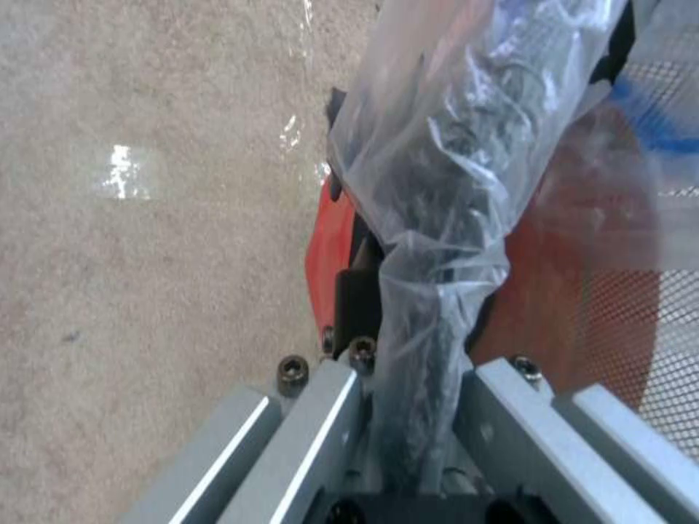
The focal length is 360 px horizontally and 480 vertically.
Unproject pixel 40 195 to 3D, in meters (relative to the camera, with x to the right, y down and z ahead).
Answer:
(-0.306, -0.046, 0.347)

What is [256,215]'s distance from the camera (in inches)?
16.28

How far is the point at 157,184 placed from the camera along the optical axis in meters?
0.381

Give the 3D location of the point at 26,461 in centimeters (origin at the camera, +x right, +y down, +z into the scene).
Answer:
(-31.2, 14.8, 33.9)

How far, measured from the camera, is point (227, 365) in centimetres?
39.1

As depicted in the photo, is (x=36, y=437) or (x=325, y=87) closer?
(x=36, y=437)

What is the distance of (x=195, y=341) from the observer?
38.2 cm

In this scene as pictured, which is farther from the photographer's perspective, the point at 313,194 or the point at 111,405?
the point at 313,194

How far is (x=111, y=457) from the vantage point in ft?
1.148

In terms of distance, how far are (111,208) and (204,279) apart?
107 millimetres

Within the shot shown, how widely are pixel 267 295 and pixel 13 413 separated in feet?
0.828

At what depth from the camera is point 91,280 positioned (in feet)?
1.166

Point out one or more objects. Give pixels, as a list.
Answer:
- red wall (575, 290)
- bag (451, 182)

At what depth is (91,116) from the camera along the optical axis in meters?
0.363

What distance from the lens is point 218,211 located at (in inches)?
15.72

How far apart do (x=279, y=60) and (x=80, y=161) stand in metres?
0.230

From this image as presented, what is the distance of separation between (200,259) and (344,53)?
266 mm

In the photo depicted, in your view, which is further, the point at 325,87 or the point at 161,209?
the point at 325,87
